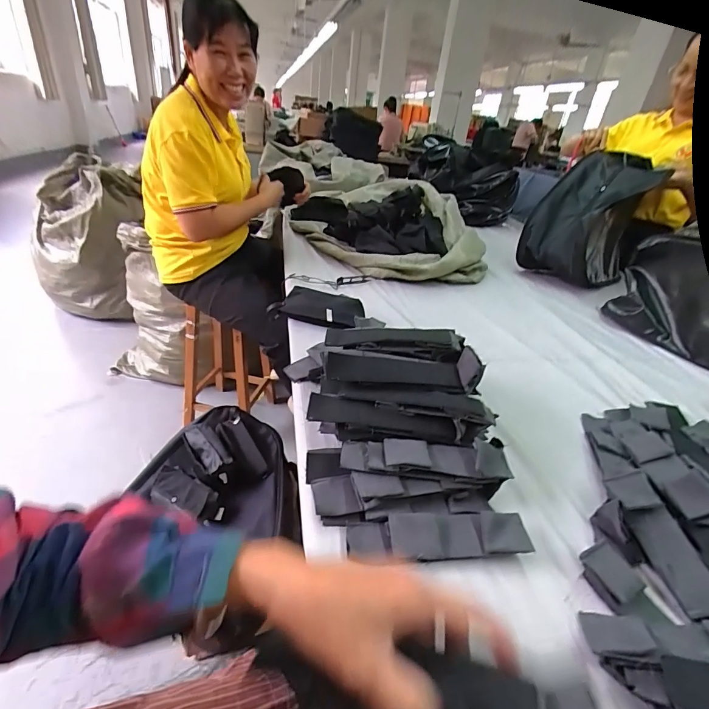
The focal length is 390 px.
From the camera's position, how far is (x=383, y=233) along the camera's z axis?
1.22m

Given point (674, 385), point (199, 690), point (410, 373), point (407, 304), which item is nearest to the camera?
point (199, 690)

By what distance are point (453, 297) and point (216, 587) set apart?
95.7cm

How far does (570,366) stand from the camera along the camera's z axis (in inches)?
32.94

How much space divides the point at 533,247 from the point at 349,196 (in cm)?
83.2

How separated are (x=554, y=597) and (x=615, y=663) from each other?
6.3 cm

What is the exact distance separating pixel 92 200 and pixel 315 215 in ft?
4.11

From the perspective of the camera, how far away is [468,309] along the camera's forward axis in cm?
101.1

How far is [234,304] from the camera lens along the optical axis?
1.14m

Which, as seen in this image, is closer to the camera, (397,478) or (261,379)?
(397,478)

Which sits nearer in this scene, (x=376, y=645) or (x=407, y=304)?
(x=376, y=645)

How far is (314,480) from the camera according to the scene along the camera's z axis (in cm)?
46.0

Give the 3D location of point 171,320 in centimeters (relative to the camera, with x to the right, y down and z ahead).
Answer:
(-73.1, -13.4, 156.0)

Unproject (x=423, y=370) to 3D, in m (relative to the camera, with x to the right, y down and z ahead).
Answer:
(0.094, 0.022, 0.533)

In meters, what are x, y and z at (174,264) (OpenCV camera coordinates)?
(-0.524, -0.263, 1.142)

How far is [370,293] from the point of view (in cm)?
105.4

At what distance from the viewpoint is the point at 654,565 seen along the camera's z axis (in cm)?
41.9

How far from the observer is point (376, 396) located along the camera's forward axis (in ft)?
1.66

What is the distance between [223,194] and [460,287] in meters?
0.73

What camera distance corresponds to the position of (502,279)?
1.23 metres

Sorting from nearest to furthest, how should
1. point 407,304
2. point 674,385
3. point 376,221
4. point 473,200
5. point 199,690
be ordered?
point 199,690 < point 674,385 < point 407,304 < point 376,221 < point 473,200

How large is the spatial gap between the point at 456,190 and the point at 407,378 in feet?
5.60

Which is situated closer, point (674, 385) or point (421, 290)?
point (674, 385)
